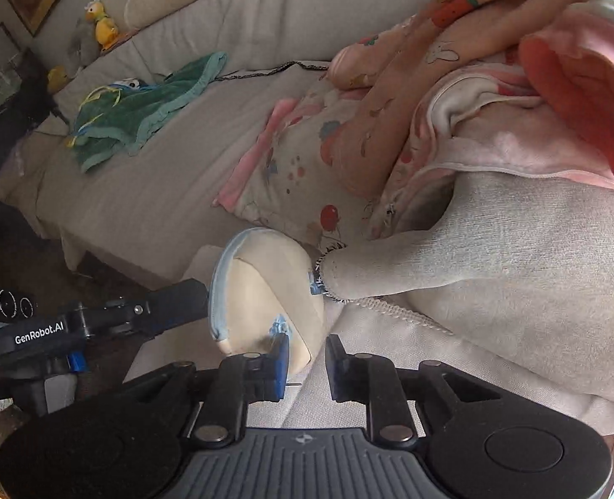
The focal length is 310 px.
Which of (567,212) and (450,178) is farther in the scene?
(450,178)

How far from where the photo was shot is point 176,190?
21.09 inches

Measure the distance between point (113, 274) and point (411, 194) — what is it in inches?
45.93

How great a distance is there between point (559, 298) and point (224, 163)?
509 millimetres

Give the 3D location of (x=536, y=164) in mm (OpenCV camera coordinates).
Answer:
(95, -37, 101)

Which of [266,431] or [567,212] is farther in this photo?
[567,212]

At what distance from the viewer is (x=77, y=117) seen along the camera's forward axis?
0.821 m

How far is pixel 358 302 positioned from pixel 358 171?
4.14 inches

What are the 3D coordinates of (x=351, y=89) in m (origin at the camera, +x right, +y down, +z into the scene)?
(0.054, -0.196, 0.345)

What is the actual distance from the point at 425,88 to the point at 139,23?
3.497 ft

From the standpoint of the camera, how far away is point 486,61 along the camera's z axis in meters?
0.120

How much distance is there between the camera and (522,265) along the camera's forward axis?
0.365ft

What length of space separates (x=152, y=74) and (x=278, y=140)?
90.4 cm

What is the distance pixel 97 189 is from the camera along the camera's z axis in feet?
2.361

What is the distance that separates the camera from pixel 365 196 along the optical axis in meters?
0.267

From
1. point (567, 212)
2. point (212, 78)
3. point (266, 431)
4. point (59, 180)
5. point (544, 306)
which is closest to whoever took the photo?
point (266, 431)

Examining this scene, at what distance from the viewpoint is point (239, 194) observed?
0.456 metres

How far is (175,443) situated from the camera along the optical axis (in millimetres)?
48

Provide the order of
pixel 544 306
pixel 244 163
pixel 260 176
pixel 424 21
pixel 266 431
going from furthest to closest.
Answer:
pixel 244 163, pixel 260 176, pixel 424 21, pixel 544 306, pixel 266 431

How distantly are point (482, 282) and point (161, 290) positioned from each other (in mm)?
168

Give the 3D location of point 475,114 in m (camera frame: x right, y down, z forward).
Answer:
(0.079, -0.064, 0.122)

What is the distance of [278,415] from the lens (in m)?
0.210

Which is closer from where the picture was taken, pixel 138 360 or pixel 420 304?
pixel 420 304
